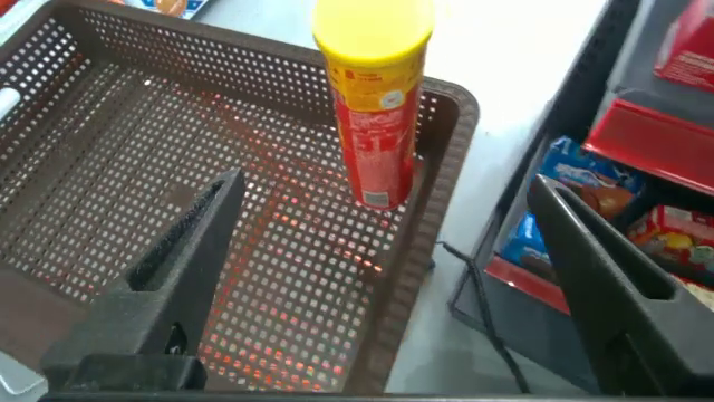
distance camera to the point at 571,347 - 930 millimetres
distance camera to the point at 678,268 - 548 millimetres
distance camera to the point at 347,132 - 255 millimetres
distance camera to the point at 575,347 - 928 millimetres
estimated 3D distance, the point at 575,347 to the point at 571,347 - 8 millimetres
